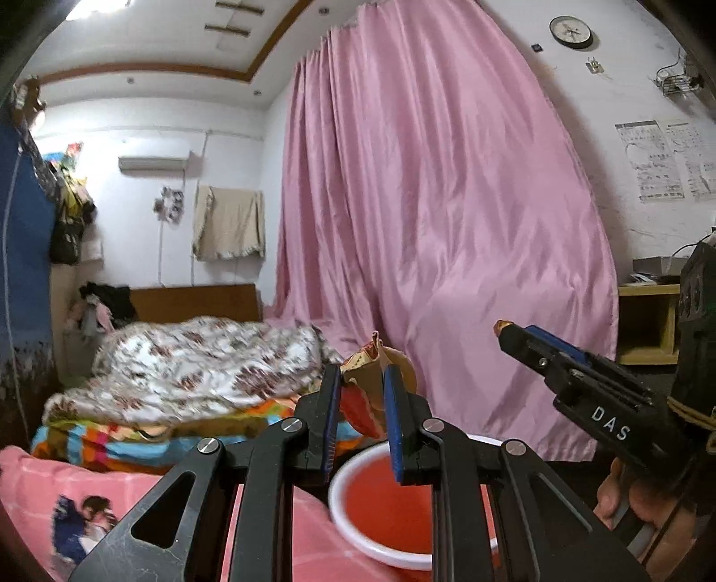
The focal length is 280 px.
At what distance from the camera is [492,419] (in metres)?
0.544

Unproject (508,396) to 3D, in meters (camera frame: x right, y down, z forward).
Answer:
(0.329, 0.208, 0.517)

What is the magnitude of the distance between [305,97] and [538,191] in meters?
1.894

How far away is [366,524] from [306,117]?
213.3 cm

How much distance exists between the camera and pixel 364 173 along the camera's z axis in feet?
4.425

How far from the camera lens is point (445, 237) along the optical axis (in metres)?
0.792

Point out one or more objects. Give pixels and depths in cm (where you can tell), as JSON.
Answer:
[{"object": "red basin", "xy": [385, 511], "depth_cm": 34.2}, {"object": "pink checked tablecloth", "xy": [40, 488]}, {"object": "blue wrapper", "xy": [74, 528]}, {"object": "pink curtain", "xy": [448, 251], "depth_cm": 76.4}, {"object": "floral quilt", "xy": [202, 363], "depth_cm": 93.9}]

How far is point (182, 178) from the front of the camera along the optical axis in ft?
7.203

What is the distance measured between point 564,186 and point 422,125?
60.6 centimetres

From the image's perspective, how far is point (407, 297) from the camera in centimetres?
93.1

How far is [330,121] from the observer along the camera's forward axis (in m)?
1.443

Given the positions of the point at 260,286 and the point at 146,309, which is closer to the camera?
the point at 146,309

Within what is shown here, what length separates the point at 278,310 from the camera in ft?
6.886

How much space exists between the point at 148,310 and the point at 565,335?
8.947 feet

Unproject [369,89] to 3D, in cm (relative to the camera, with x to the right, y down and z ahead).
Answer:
(5.3, -110.1, 111.5)

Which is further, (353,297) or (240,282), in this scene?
(240,282)

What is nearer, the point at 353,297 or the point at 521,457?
the point at 521,457

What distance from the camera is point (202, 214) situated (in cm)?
224.9
